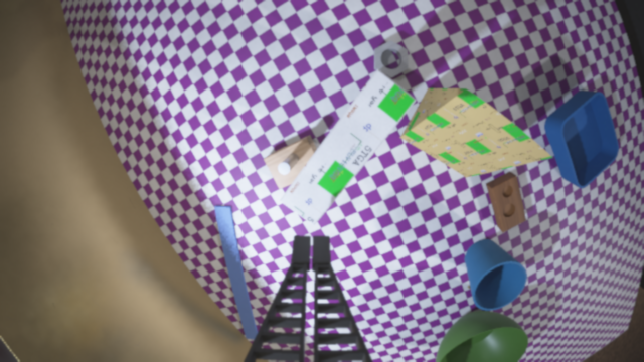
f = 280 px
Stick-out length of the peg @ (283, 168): 0.046 m
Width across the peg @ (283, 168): 0.013 m
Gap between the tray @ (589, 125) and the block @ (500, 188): 0.079 m
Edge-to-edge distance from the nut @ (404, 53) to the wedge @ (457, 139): 0.036 m
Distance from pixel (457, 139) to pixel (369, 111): 0.168 m
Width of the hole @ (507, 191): 0.017 m
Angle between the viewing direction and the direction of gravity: 20°
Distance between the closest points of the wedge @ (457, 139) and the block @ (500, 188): 0.031 m
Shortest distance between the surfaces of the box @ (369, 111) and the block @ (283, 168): 0.010 m
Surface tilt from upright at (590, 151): 89°
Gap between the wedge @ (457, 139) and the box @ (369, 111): 0.042 m
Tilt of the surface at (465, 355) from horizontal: 54°
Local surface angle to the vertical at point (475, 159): 28°
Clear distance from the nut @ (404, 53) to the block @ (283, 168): 0.117 m
